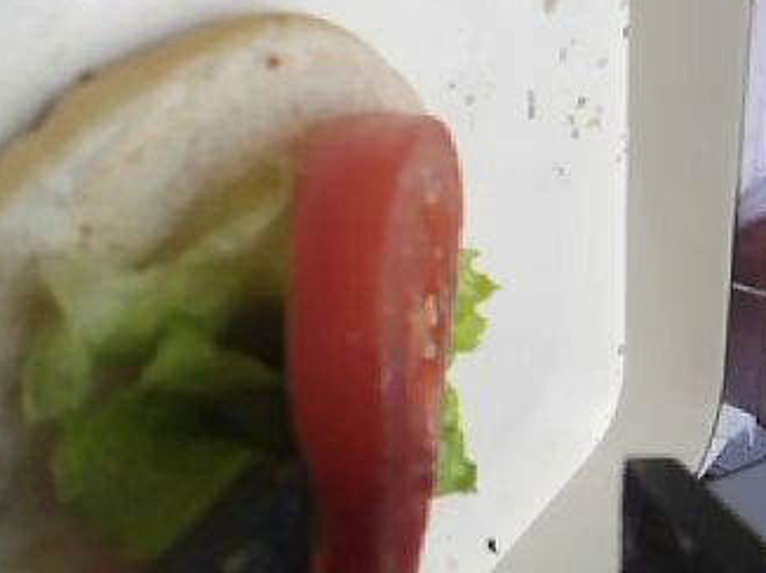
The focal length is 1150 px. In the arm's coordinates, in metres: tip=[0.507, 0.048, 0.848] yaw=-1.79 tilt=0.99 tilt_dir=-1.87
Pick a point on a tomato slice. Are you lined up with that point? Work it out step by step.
Tomato slice: at (374, 376)
Spot straight below the gripper: (408, 513)
Offset right in the picture ≈ -0.004 m
Offset up in the picture ≈ 0.019 m
Picture right, in the arm's axes = (cos(yaw), sin(yaw)) = (cos(-1.79), sin(-1.79)) = (-0.217, -0.976)
Picture up, in the arm's axes = (-sin(yaw), cos(yaw)) = (0.976, -0.217)
Move = offset right * picture right + offset up * picture up = -0.004 * (-0.217, -0.976) + 0.019 * (0.976, -0.217) = (0.019, 0.000) m
Target = tip + move = (0.507, 0.048) + (0.019, 0.000) = (0.526, 0.048) m
Distance to move = sqrt(0.019^2 + 0.000^2) = 0.019 m
Lined up (within 0.02 m)? 0.019 < 0.02, so yes
